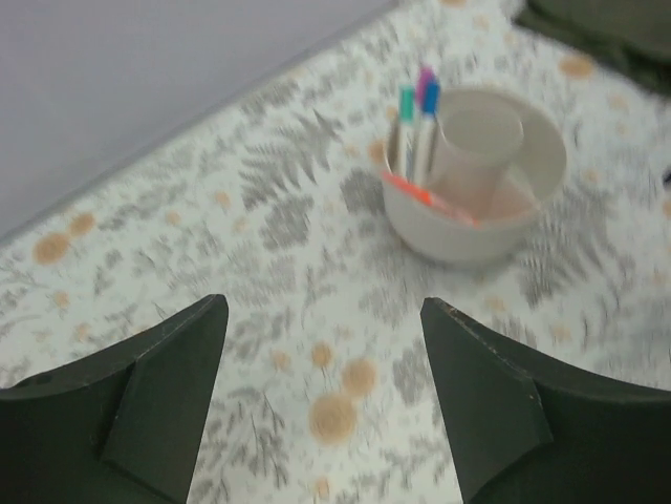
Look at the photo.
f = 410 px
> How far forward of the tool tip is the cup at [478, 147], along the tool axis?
18.7 centimeters
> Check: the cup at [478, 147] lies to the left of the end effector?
no
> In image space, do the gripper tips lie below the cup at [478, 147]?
yes
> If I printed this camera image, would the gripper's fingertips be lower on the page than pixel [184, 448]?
no
